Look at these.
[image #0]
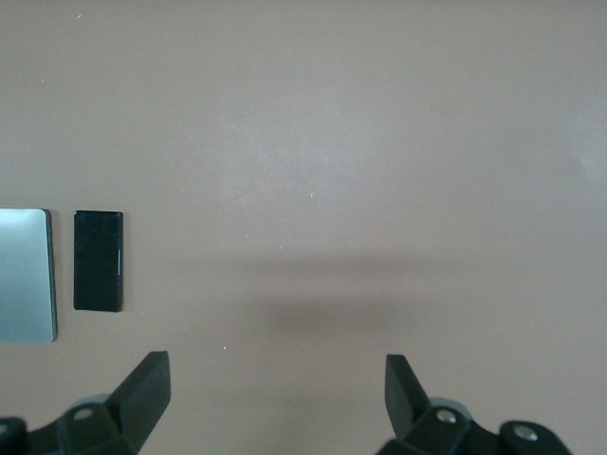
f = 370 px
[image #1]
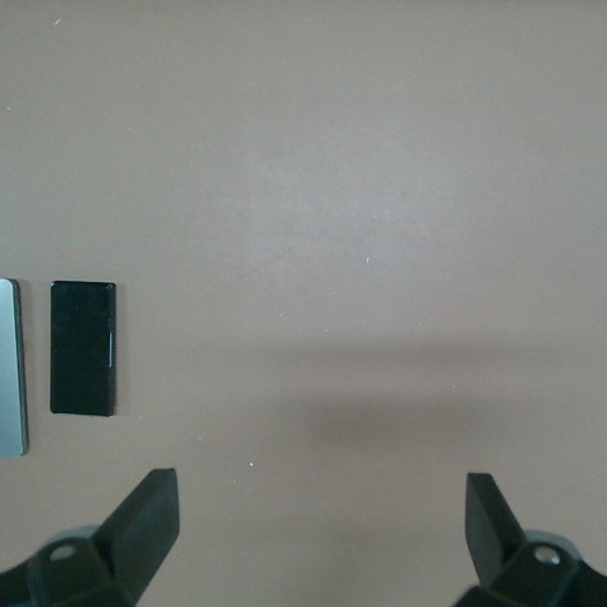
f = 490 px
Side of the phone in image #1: left.
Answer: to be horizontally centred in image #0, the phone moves right.
